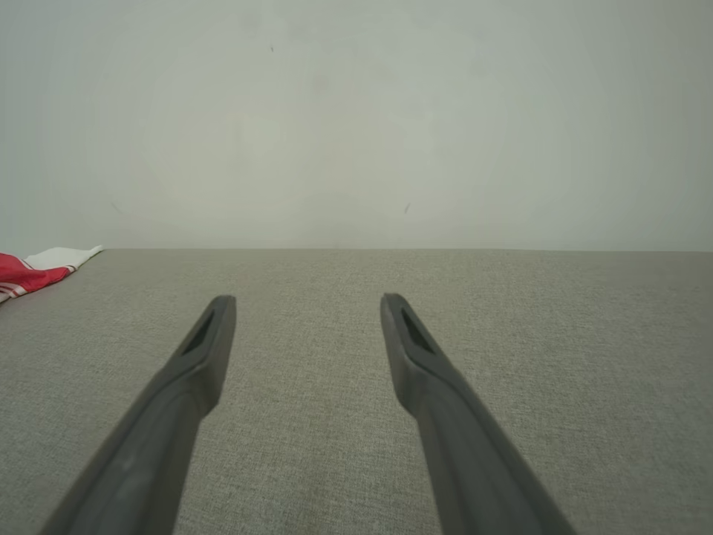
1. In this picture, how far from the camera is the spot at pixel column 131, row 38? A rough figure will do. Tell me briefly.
Approximately 517mm.
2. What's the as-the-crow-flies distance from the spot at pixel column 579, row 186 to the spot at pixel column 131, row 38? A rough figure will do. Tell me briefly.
Around 677mm, point to point.
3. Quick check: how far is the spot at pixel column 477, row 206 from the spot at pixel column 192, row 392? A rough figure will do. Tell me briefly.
~523mm
